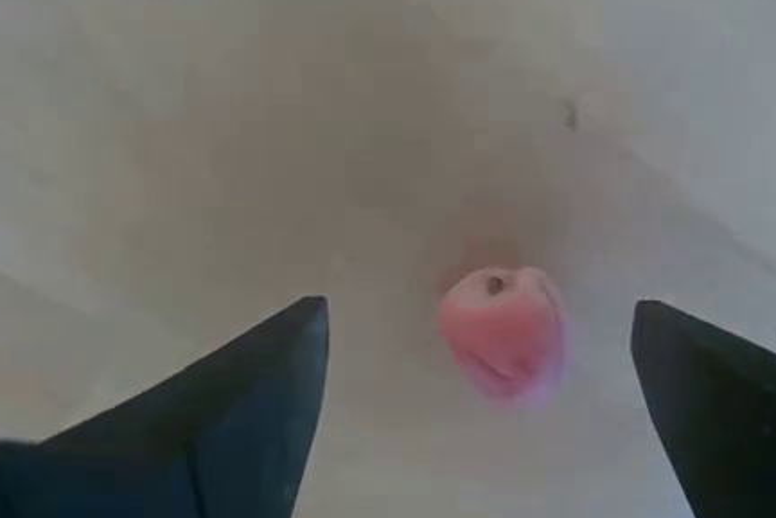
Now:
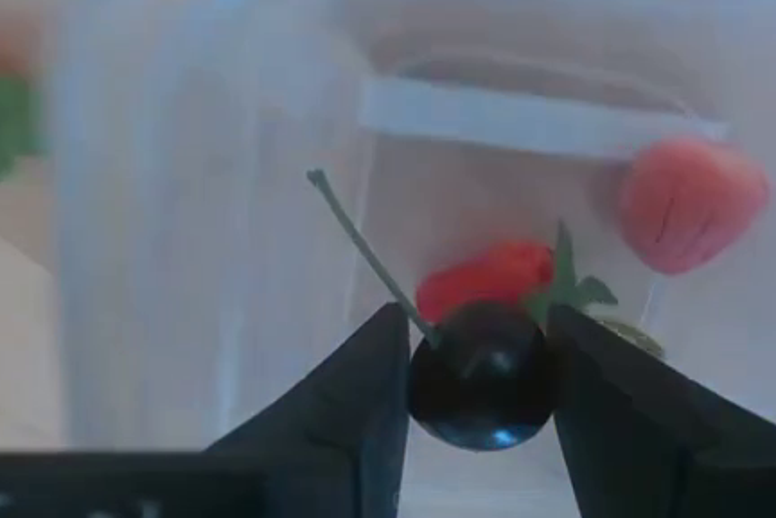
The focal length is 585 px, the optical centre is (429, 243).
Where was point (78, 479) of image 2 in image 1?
on the gripper
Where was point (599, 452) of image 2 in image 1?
on the gripper
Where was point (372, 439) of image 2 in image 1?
on the gripper
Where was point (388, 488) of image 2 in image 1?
on the gripper
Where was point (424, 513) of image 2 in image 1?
out of view
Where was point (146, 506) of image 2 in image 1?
on the gripper
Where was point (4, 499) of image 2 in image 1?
on the gripper
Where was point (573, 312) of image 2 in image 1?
on the gripper
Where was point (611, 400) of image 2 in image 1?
on the gripper
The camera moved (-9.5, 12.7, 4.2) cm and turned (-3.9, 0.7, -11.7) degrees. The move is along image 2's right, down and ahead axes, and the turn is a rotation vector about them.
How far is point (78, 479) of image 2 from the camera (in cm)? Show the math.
In image 1: it moves with the camera, so can't triangulate
Depth by eye ≈ 3.5 cm
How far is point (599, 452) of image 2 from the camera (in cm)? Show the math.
In image 1: it moves with the camera, so can't triangulate
Depth by eye ≈ 8.0 cm
